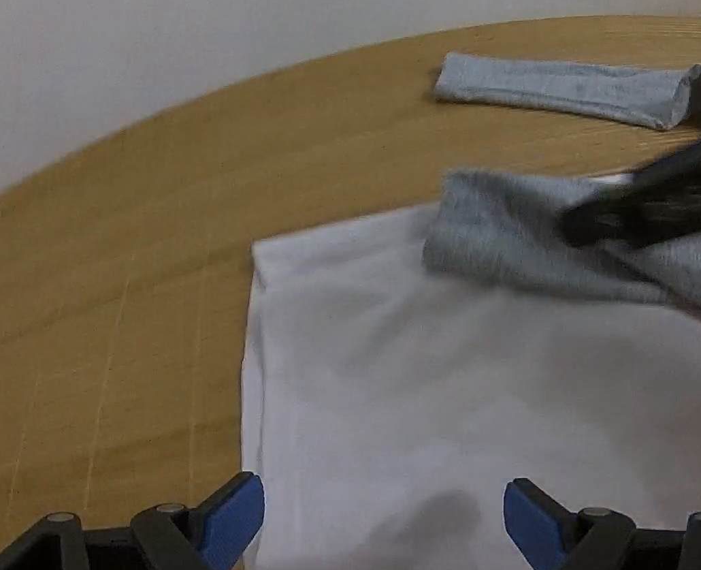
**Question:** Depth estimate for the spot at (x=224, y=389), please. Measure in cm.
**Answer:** 23.3 cm

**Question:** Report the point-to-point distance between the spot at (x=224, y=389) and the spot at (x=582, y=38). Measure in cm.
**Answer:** 49.3 cm

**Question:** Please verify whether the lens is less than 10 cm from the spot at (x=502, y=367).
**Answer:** No

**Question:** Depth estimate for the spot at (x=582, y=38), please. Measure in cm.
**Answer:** 46.1 cm

